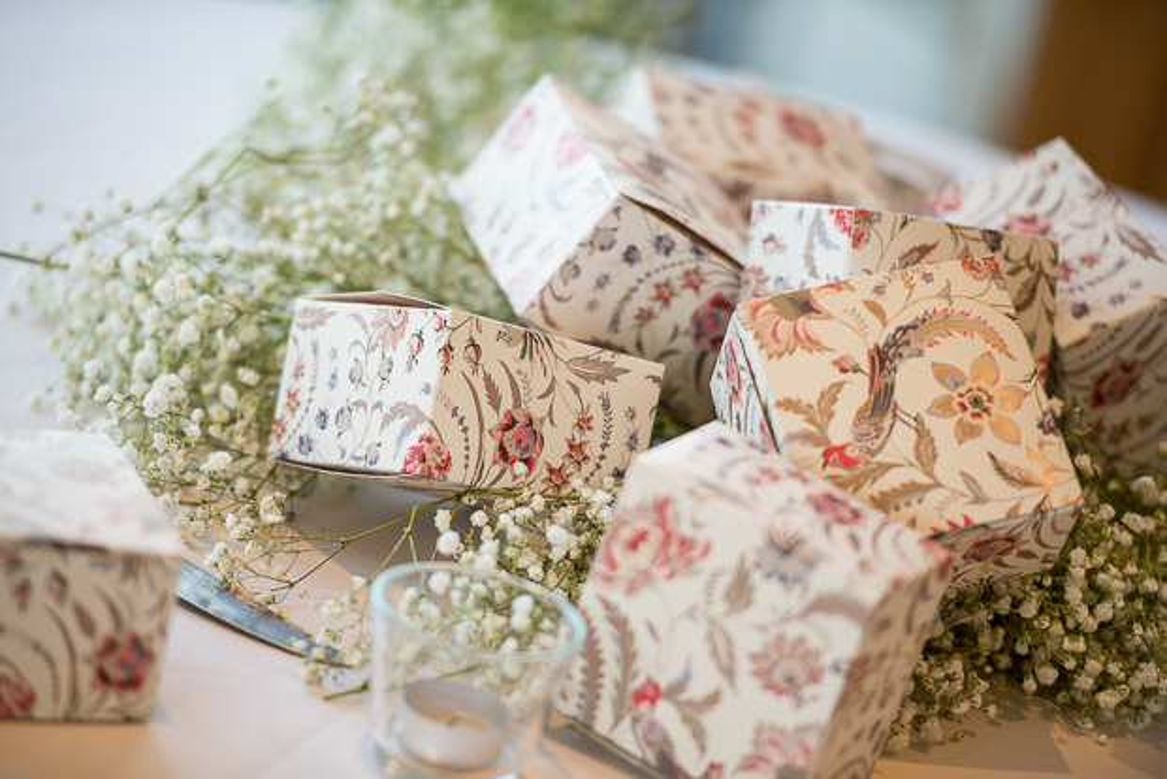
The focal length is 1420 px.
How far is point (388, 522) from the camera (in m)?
0.639
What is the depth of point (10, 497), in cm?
45.5
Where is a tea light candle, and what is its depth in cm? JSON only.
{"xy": [452, 725], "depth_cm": 46.2}
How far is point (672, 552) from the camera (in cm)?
47.3
